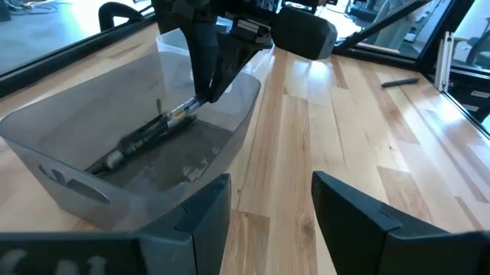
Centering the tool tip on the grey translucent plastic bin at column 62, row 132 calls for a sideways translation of 17.1 cm to the left.
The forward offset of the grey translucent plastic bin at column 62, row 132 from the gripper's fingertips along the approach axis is 10.6 cm.
